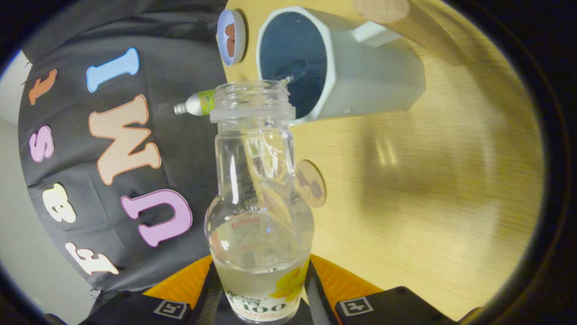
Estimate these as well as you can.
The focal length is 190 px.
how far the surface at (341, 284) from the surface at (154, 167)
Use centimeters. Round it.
My estimate is 82 centimeters.

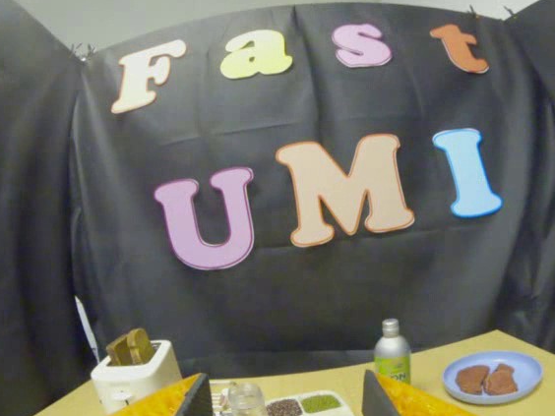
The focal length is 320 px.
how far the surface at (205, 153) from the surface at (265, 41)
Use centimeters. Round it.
My estimate is 53 centimeters.

